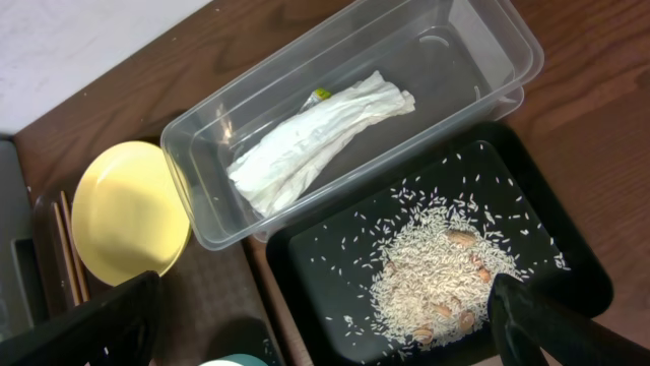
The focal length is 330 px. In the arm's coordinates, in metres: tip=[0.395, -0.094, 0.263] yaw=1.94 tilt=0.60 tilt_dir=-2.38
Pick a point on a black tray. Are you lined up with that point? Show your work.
Black tray: pixel (319, 291)
Where the gripper would land if lowered vertically: (387, 245)
Offset right in the image ≈ -0.076 m
Offset up in the image ≈ -0.052 m
Image right, in the arm's axes = (cos(yaw), sin(yaw)) = (cos(1.94), sin(1.94)) = (-0.361, 0.933)
Image up, in the arm's axes = (-sin(yaw), cos(yaw)) = (-0.933, -0.361)
Move = offset right * image right + offset up * image up = -0.076 * (-0.361, 0.933) + (-0.052) * (-0.933, -0.361) = (0.076, -0.052) m
Target = tip + move = (0.395, -0.094) + (0.076, -0.052) = (0.471, -0.146) m
Distance to move = sqrt(0.076^2 + (-0.052)^2) = 0.092 m
Lined up (within 0.02 m)? 0.092 >= 0.02, so no
